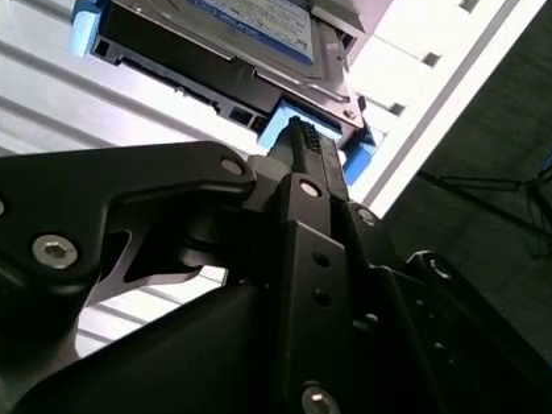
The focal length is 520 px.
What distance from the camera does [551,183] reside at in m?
1.297

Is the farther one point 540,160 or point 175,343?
point 540,160

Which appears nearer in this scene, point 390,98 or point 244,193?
point 244,193

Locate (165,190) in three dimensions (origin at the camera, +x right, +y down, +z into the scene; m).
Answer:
(-0.021, -0.003, 0.100)

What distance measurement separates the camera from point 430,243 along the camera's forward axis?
4.680 ft

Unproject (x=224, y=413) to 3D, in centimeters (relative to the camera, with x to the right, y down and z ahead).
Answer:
(-0.7, 2.7, 6.9)

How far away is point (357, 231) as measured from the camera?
0.394 ft

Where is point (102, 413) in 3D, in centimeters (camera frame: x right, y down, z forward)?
(-2.0, 2.4, 6.1)

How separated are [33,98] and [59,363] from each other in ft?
1.063

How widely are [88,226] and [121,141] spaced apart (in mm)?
304

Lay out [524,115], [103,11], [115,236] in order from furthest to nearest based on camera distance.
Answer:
[524,115]
[103,11]
[115,236]

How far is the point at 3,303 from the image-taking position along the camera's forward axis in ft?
0.236

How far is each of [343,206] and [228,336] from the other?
2.29 inches

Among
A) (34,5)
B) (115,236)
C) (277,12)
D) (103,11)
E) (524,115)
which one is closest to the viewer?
(115,236)

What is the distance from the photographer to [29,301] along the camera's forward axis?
0.071m

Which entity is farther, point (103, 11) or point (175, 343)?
point (103, 11)

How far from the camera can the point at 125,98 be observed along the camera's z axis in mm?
352

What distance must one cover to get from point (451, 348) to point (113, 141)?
0.327 m

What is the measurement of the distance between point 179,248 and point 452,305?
5.9cm

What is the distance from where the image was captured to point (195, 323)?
0.079m

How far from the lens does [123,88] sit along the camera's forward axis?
34.9cm

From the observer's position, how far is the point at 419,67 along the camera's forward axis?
1.114ft
